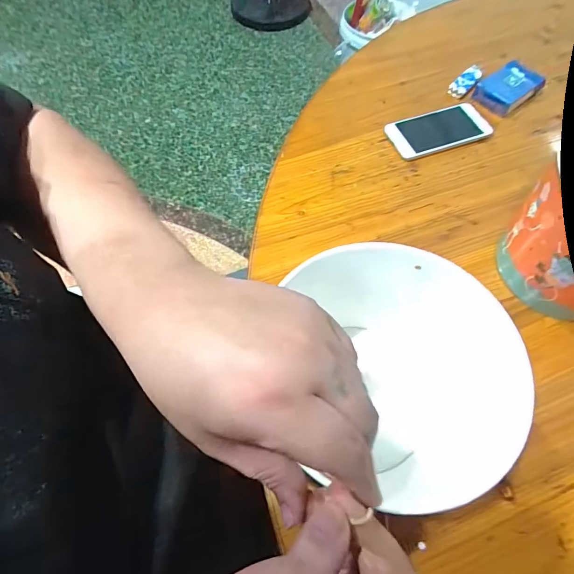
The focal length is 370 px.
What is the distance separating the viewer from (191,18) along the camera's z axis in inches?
78.04

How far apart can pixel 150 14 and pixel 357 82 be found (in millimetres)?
2044

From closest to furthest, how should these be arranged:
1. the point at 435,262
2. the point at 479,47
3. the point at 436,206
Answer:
1. the point at 435,262
2. the point at 436,206
3. the point at 479,47

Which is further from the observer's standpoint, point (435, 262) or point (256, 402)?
point (435, 262)

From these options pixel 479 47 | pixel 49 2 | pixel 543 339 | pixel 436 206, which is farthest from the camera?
pixel 49 2

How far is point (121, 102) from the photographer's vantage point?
1.621 meters

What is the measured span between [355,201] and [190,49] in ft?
6.059

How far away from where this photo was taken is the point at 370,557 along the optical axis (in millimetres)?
158

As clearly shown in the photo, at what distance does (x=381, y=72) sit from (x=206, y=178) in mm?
1020

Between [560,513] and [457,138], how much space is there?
422mm

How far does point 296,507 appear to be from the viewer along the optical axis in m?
0.189

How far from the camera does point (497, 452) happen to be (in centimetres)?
20.2

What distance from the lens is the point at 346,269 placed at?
0.829 ft

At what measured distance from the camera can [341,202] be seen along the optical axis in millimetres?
448

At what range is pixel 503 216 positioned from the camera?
43.6 centimetres

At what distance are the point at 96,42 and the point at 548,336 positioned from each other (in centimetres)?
227.3

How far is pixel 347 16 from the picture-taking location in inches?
54.87

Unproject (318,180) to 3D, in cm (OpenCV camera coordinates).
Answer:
(4.0, -13.3, 46.3)

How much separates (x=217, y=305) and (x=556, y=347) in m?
0.357

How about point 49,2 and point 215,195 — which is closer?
point 215,195

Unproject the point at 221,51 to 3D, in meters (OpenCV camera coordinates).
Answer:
(-0.319, -1.154, 1.813)

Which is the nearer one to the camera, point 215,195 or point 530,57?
point 530,57

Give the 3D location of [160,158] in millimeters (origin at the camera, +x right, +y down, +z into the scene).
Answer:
(-511, -517, 1495)
